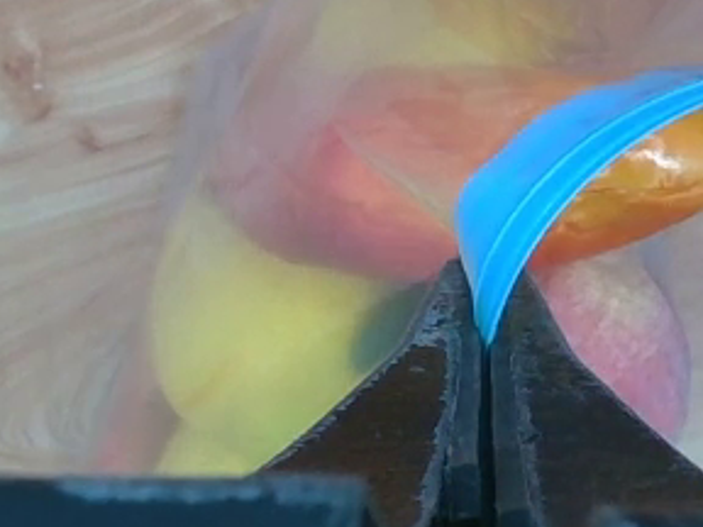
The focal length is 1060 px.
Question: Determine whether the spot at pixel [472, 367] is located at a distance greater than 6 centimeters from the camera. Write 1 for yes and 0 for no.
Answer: 1

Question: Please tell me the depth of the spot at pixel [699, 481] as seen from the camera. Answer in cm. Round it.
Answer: Around 8 centimeters.

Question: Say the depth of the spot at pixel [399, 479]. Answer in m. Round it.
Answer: 0.08 meters or so.

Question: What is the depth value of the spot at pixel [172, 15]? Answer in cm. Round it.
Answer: It's roughly 38 centimeters from the lens.

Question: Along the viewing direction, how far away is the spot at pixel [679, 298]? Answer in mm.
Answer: The depth is 368 millimeters.

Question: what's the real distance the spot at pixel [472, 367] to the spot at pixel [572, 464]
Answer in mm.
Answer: Estimated: 27 millimeters.

